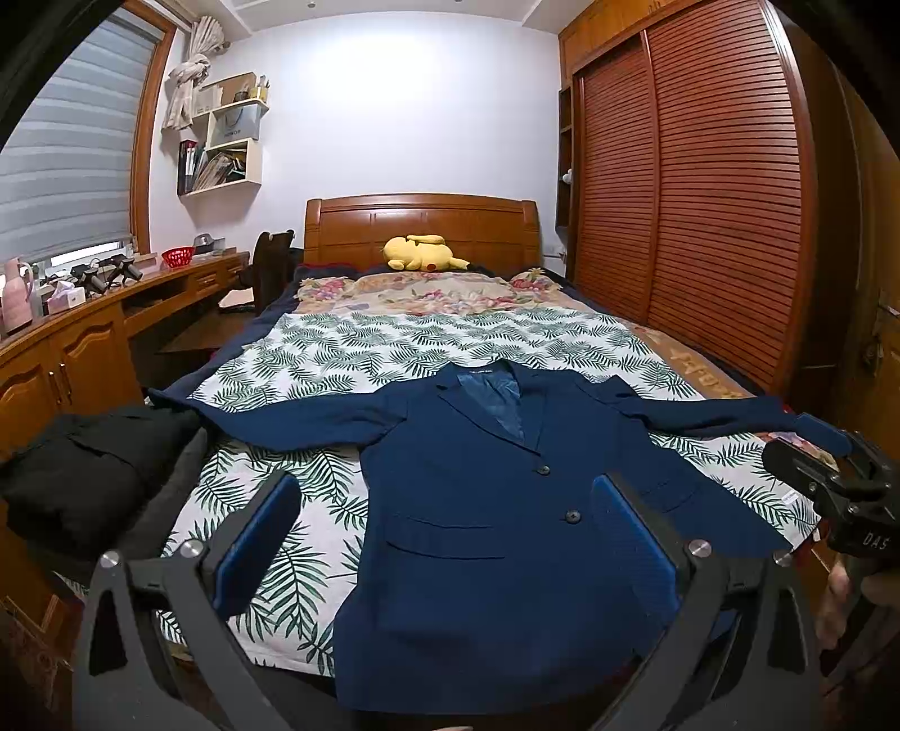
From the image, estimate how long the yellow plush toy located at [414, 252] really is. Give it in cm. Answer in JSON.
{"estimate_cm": 37.8}
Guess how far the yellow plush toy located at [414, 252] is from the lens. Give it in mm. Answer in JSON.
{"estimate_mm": 1784}
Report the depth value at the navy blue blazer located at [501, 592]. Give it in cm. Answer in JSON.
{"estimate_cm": 27.6}
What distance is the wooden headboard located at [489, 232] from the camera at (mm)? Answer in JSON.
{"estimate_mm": 1994}
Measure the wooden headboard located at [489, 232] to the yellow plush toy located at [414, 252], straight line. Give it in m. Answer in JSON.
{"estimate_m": 0.529}
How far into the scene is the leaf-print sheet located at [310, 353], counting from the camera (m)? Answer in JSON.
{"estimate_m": 0.842}
